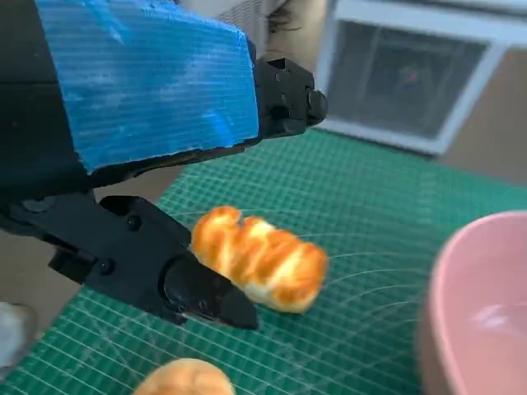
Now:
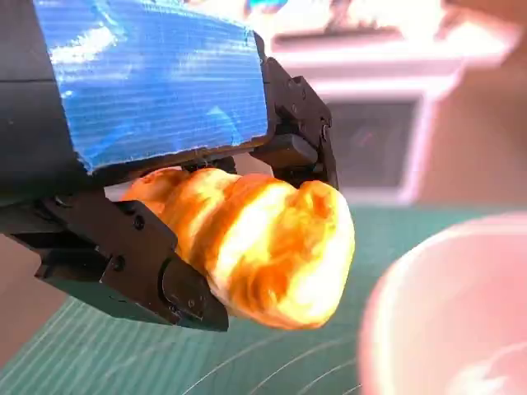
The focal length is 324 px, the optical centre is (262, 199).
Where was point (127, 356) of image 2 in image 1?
hidden
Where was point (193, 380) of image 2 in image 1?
hidden
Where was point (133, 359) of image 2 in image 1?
hidden
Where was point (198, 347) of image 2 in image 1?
hidden
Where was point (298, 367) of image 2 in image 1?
[358, 280]
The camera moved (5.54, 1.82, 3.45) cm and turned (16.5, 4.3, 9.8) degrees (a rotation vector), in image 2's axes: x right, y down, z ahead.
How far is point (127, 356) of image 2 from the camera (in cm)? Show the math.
Match in image 1: hidden, so can't triangulate
Estimated depth ≈ 23.2 cm
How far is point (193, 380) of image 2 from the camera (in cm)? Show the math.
Match in image 1: hidden, so can't triangulate
Estimated depth ≈ 21.4 cm
